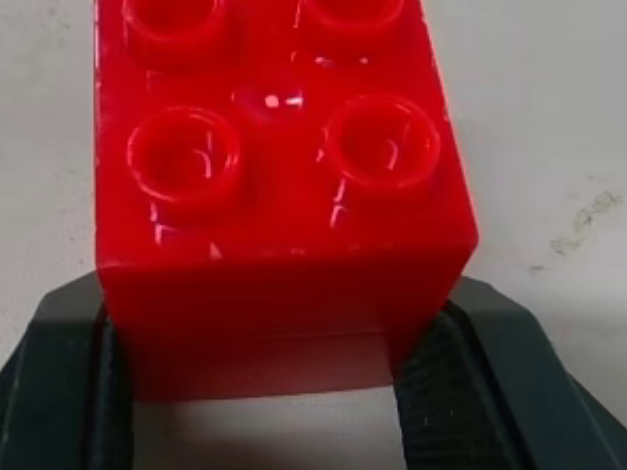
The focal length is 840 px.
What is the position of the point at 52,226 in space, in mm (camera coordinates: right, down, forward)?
(-33, -1, 104)

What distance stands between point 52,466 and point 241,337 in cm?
2.3

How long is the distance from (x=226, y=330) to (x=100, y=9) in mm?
33

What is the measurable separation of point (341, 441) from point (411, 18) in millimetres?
46

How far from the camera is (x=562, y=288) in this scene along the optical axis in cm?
11.0

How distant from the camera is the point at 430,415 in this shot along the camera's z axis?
3.29 inches

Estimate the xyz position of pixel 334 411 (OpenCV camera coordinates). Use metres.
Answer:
(0.002, 0.020, 0.097)

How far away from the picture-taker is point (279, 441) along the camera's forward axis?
0.312 ft

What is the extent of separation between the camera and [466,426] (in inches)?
2.97

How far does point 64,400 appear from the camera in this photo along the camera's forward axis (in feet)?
0.224

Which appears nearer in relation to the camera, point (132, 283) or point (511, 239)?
point (132, 283)

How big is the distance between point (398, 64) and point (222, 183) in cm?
2.2

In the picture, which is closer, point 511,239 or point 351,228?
point 351,228

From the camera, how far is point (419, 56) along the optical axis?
7.9 centimetres

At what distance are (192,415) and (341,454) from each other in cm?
1.7

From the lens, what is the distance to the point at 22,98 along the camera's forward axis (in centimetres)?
11.2

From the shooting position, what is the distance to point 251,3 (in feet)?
0.262

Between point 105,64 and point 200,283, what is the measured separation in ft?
0.074

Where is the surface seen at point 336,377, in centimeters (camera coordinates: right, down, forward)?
(0.2, 1.5, 9.0)

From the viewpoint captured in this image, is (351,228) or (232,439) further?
(232,439)

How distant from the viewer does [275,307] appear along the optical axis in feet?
0.250
